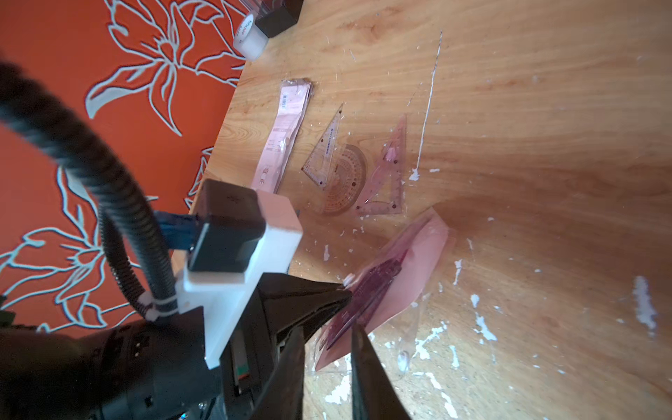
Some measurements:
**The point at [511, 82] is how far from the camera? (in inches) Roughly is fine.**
That's 9 inches.

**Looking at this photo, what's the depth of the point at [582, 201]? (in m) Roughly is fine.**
Depth: 0.17 metres.

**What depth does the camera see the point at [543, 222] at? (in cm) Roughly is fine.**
19 centimetres or so.

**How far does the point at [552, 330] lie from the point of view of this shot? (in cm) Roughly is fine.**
17 centimetres.

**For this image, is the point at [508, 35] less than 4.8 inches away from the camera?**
No.

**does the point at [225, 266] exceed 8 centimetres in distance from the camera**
Yes.

